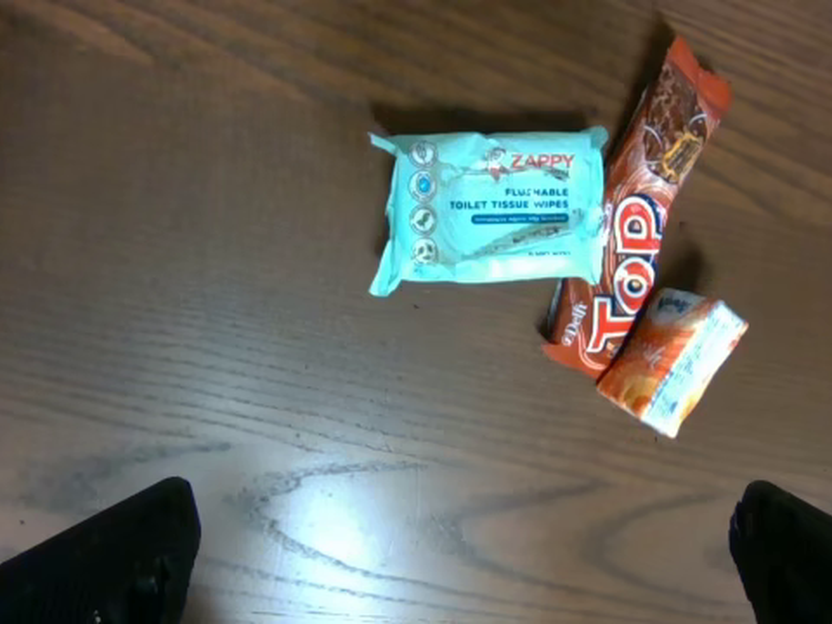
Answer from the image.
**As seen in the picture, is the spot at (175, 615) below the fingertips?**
yes

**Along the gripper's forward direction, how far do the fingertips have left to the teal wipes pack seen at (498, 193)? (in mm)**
201 millimeters

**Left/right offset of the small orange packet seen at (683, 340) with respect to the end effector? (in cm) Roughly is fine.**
right by 11 centimeters

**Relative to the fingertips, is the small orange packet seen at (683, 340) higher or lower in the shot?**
higher

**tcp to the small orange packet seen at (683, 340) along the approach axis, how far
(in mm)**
179 millimeters

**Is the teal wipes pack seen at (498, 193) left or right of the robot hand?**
right

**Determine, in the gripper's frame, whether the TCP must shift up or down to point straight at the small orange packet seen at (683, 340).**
down

